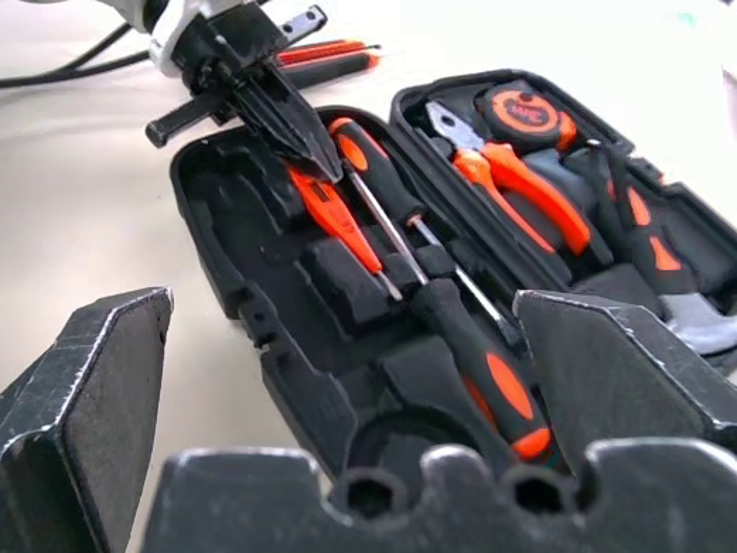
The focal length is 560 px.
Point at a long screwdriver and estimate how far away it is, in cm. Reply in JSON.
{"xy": [495, 385], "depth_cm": 24.8}
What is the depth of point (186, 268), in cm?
28.8
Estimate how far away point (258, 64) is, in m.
0.292
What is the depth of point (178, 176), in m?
0.293
